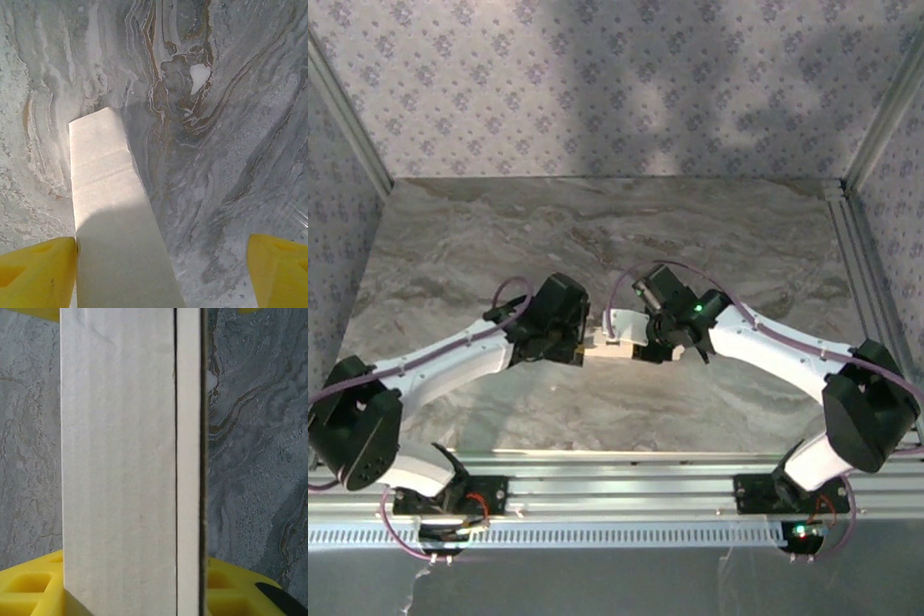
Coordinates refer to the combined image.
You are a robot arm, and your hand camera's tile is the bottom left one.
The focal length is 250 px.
Estimate the gripper-frame move that brings the fingertips to the box at x=123, y=449. A rough figure will do.
About 0 centimeters to the right, 5 centimeters up and 1 centimeter back.
